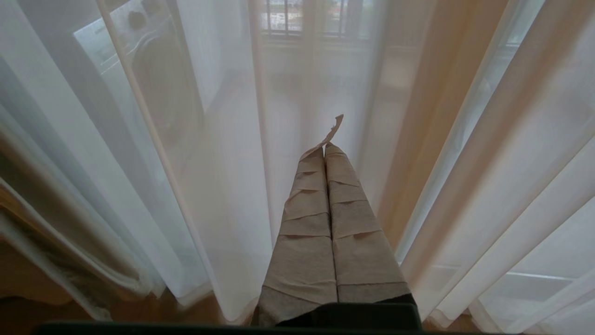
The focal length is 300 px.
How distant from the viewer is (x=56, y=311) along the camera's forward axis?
3.405ft

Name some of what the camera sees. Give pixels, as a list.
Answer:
- sheer white curtain (204, 186)
